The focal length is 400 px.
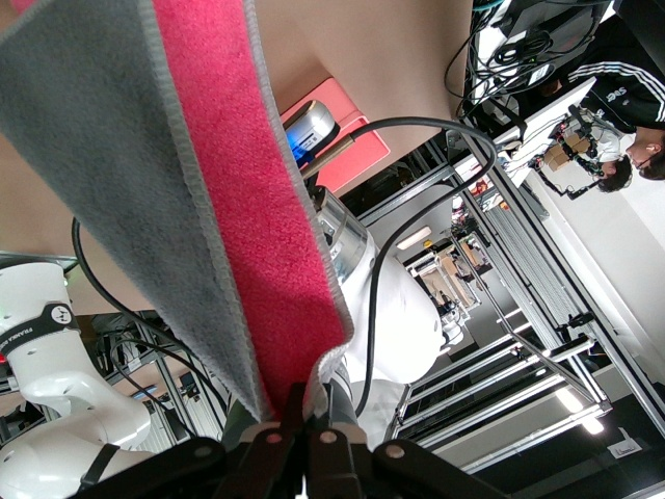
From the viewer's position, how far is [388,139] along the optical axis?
1124 mm

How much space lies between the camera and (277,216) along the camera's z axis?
6.17 inches

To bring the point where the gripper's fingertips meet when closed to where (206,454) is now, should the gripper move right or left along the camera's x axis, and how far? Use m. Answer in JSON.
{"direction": "left", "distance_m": 0.024}

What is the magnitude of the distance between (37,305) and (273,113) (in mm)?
743

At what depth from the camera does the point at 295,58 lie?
63.9cm

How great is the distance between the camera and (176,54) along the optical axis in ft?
0.472

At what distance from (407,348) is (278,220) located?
0.233m

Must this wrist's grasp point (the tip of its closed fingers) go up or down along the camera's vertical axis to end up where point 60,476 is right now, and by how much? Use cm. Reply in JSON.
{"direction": "down", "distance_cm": 26.3}

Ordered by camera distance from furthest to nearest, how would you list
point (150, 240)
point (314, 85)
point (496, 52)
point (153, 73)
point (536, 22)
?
point (496, 52)
point (536, 22)
point (314, 85)
point (150, 240)
point (153, 73)

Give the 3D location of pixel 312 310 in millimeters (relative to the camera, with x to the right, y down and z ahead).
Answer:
(-9, 23, 161)

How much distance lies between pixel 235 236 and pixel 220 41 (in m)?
0.072

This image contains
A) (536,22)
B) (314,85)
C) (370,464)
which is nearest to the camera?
(370,464)

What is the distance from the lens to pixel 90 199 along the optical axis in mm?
170

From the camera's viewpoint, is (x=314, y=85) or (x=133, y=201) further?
(x=314, y=85)

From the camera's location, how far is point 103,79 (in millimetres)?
152

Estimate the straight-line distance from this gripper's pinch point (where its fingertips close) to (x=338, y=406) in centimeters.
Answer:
6.7

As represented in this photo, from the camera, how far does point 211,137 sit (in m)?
0.151

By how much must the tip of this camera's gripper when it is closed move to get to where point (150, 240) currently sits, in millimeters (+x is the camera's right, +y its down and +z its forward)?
(-67, -68, 3)

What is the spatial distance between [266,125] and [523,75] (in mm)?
1142

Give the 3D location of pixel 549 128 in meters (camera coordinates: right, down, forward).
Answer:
(1.127, -0.663, 2.110)

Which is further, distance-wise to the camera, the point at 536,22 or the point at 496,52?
the point at 496,52

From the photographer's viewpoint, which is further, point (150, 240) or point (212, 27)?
point (150, 240)

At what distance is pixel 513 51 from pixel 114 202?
1091 millimetres

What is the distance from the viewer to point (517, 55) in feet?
3.244

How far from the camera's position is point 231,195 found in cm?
15.5

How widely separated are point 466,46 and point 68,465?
3.495 feet

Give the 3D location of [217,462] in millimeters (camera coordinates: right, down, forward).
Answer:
(-32, 56, 107)
